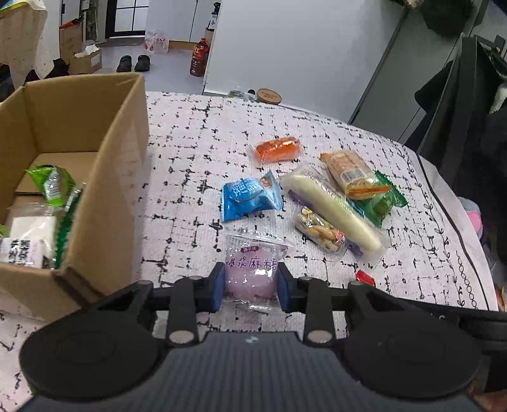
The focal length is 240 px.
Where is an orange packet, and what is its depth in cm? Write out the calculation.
Location: (285, 148)
Opposite edges: (254, 155), (300, 145)
Span in the image = √((300 − 254)² + (155 − 145)²) = 47 px
Physical span ≈ 5.7 cm
Distance from the camera = focal length × physical span ÷ span in the image = 240 × 5.7 ÷ 47 = 29.1 cm
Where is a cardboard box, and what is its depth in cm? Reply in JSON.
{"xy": [97, 157], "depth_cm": 10.1}
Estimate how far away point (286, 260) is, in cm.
20.2
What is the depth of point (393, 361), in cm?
4.3
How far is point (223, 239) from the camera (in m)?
0.20
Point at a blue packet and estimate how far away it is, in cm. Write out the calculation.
Location: (247, 195)
Opposite edges: (221, 201), (279, 189)
Span in the image = √((279 − 221)² + (201 − 189)²) = 59 px
Physical span ≈ 5.4 cm
Distance from the camera = focal length × physical span ÷ span in the image = 240 × 5.4 ÷ 59 = 22.0 cm
